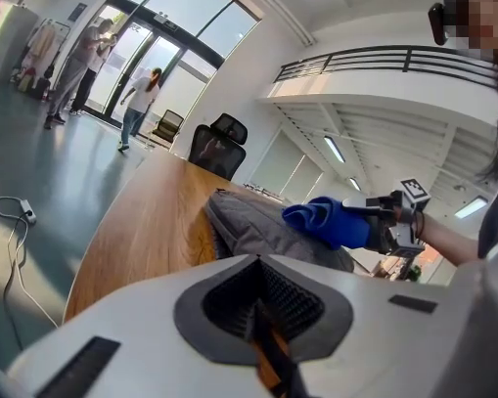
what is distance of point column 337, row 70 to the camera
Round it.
approx. 1.8 meters
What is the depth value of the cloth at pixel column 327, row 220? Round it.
approx. 0.3 meters
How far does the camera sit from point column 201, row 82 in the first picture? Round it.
approx. 2.9 meters
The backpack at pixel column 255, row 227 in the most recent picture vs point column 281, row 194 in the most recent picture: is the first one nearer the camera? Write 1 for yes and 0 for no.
1
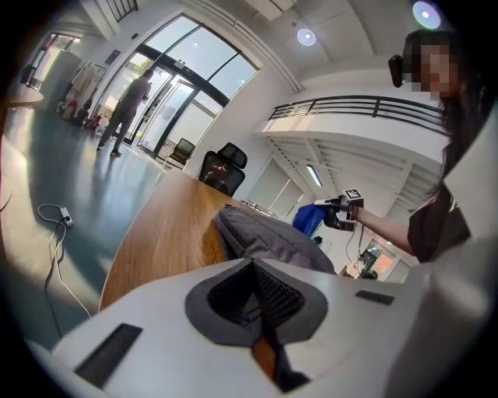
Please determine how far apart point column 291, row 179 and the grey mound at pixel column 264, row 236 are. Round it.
approx. 5.4 meters
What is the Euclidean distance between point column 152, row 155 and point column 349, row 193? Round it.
approx. 4.3 meters
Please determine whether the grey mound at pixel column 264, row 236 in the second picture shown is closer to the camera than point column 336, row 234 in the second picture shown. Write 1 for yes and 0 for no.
1
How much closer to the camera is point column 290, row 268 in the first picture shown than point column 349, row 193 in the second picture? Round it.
0.3 meters
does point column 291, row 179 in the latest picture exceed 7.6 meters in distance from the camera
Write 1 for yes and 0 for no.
0
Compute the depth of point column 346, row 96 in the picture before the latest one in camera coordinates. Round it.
approx. 1.4 meters
